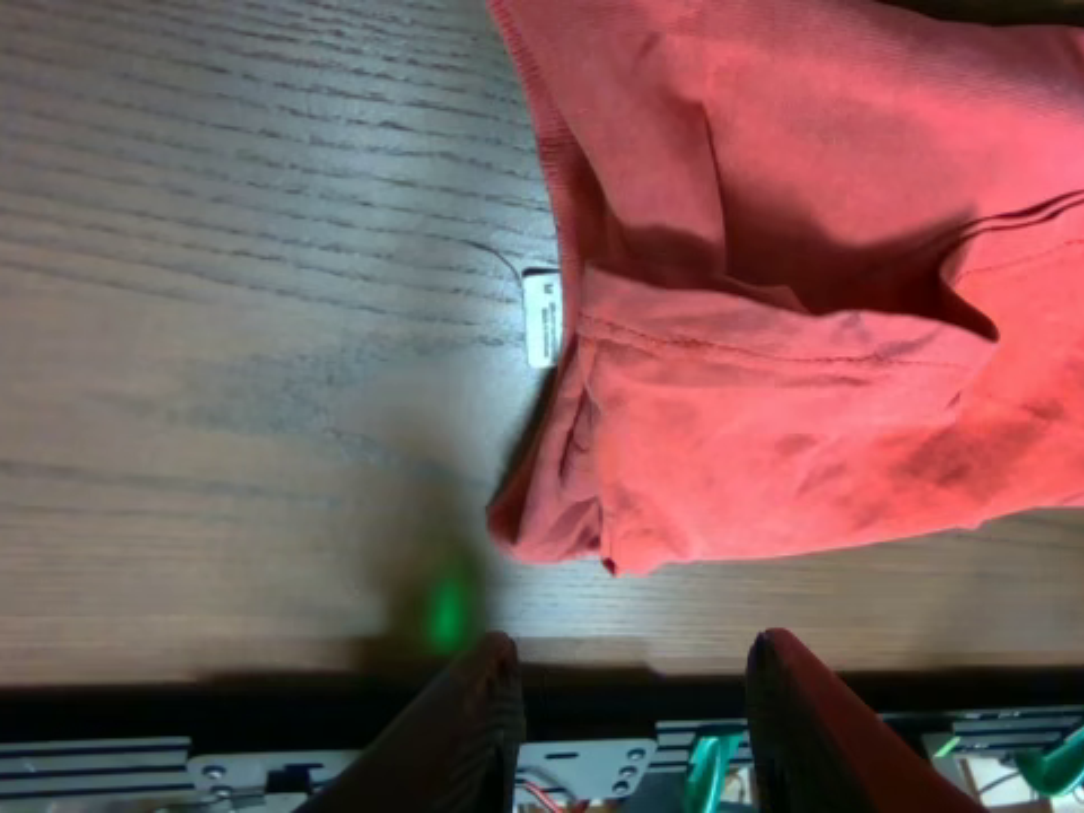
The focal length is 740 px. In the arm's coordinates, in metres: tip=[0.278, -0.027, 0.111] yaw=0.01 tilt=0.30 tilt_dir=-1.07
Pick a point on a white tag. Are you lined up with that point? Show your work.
White tag: pixel (543, 281)
Going straight down, the gripper lands at: (566, 245)
Offset right in the image ≈ -0.006 m
Offset up in the image ≈ -0.018 m
Image right, in the arm's axes = (cos(yaw), sin(yaw)) = (cos(0.01), sin(0.01)) = (1.000, 0.010)
Image up, in the arm's axes = (-sin(yaw), cos(yaw)) = (-0.010, 1.000)
Move = offset right * image right + offset up * image up = -0.006 * (1.000, 0.010) + (-0.018) * (-0.010, 1.000) = (-0.006, -0.018) m
Goal = tip + move = (0.278, -0.027) + (-0.006, -0.018) = (0.272, -0.045) m
Distance to move = sqrt((-0.006)^2 + (-0.018)^2) = 0.019 m
Lined up (within 0.02 m)? 0.019 < 0.02, so yes
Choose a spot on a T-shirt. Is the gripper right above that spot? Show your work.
T-shirt: pixel (958, 247)
Going straight down, the gripper lands at: (566, 245)
Offset right in the image ≈ 0.101 m
Offset up in the image ≈ -0.006 m
Image right, in the arm's axes = (cos(yaw), sin(yaw)) = (cos(0.01), sin(0.01)) = (1.000, 0.010)
Image up, in the arm's axes = (-sin(yaw), cos(yaw)) = (-0.010, 1.000)
Move = offset right * image right + offset up * image up = 0.101 * (1.000, 0.010) + (-0.006) * (-0.010, 1.000) = (0.101, -0.005) m
Goal = tip + move = (0.278, -0.027) + (0.101, -0.005) = (0.379, -0.032) m
Distance to move = sqrt(0.101^2 + (-0.005)^2) = 0.101 m
Lined up (within 0.02 m)? 0.101 >= 0.02, so no
